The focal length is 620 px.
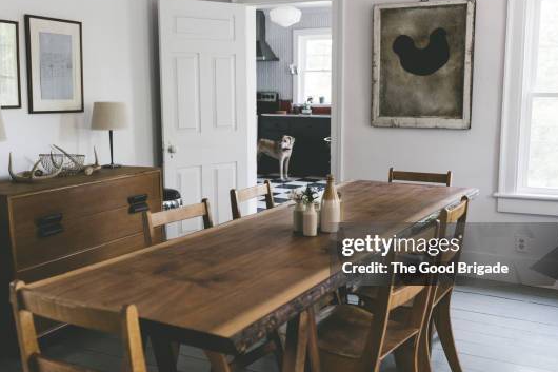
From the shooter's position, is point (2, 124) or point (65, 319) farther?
point (2, 124)

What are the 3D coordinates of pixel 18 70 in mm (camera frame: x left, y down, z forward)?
(1630, -725, 3840)

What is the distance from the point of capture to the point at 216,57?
516 centimetres

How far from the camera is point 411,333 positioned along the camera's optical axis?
95.9 inches

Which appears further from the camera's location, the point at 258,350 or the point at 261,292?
the point at 258,350

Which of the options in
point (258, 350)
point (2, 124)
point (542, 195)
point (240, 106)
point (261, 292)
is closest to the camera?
point (261, 292)

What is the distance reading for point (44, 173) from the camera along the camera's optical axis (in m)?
3.85

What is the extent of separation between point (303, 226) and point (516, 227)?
8.57 ft

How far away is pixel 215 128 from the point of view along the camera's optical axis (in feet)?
17.2

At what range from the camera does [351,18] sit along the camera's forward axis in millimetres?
5011

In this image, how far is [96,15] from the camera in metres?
4.43

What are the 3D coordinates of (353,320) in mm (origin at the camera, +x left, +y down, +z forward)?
(-311, 565, 2595)

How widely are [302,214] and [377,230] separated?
352 millimetres

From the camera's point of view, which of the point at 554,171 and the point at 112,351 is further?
the point at 554,171

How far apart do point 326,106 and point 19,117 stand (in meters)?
6.87

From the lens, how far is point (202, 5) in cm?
506

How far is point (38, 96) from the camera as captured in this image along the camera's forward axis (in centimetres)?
399

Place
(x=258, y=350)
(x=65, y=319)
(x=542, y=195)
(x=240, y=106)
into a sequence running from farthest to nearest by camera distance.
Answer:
1. (x=240, y=106)
2. (x=542, y=195)
3. (x=258, y=350)
4. (x=65, y=319)

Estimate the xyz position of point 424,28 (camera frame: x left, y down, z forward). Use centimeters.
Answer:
(-111, -119, 471)

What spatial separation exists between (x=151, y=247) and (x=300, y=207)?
0.65 metres

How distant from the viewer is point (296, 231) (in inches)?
106

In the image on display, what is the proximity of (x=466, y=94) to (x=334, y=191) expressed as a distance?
240 cm

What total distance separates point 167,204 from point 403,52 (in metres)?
2.16
